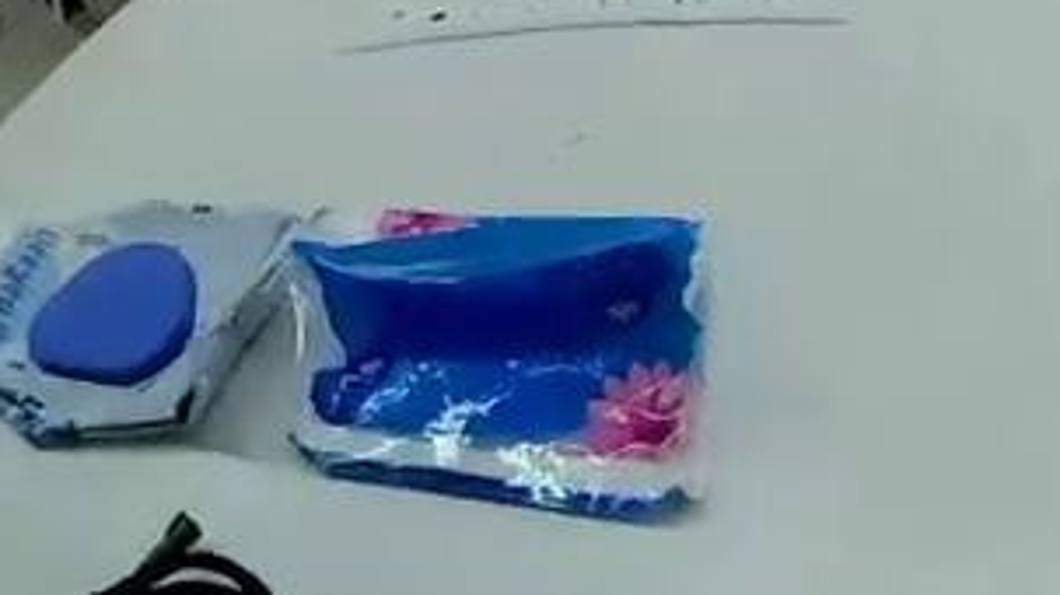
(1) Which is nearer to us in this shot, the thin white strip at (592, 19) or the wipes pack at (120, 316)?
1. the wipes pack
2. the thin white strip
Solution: 1
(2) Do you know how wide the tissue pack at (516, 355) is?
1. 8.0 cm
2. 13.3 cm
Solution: 1
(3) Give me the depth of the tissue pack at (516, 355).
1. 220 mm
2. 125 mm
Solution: 1
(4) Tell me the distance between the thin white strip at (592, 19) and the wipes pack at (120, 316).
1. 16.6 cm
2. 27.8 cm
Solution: 2
